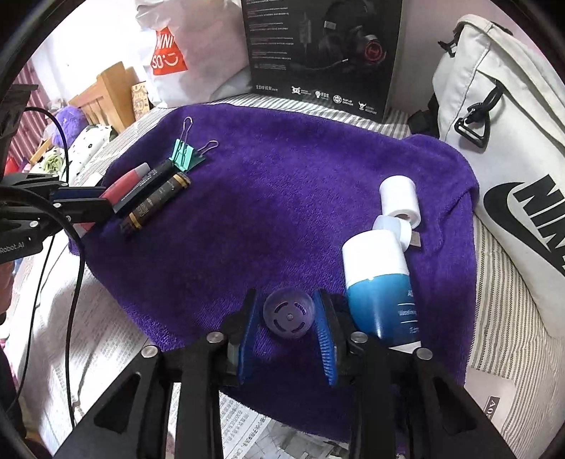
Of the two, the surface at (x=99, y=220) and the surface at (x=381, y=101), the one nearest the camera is the surface at (x=99, y=220).
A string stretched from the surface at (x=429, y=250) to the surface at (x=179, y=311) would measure 7.2 inches.
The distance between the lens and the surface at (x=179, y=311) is 5.0 inches.
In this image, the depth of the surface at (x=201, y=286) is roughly 5.3 inches.
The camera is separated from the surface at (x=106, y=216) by 5.1 inches.
